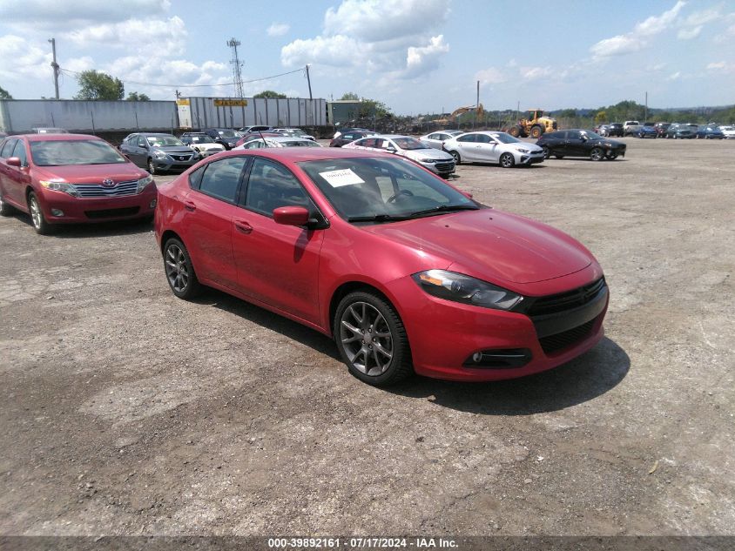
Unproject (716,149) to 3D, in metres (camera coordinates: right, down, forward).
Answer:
(21.40, -7.75, 33.99)

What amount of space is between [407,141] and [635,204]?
10300 mm

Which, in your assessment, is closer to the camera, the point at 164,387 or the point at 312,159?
the point at 164,387

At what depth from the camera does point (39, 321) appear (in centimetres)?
529

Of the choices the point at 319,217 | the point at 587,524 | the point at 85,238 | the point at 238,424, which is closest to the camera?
the point at 587,524

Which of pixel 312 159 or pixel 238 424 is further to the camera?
pixel 312 159

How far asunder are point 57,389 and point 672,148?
39798mm

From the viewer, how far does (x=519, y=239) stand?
402 centimetres

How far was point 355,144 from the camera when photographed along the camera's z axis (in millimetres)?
21562

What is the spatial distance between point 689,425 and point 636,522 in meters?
1.10

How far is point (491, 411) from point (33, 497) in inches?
103

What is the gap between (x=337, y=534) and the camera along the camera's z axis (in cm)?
252

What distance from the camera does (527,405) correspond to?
3624 millimetres

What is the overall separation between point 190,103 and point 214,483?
5135 centimetres

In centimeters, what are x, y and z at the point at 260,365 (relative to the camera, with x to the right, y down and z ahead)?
(-82, 69, 425)

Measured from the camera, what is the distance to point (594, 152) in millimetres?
26087

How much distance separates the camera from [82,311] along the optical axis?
18.3 feet

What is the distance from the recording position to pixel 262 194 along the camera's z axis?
470 centimetres

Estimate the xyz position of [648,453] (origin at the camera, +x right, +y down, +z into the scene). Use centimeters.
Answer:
(157, 99, 309)

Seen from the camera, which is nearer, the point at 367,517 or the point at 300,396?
the point at 367,517

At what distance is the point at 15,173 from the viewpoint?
32.3 feet

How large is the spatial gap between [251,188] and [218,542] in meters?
3.08

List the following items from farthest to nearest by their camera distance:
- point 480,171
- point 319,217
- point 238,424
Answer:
point 480,171 → point 319,217 → point 238,424
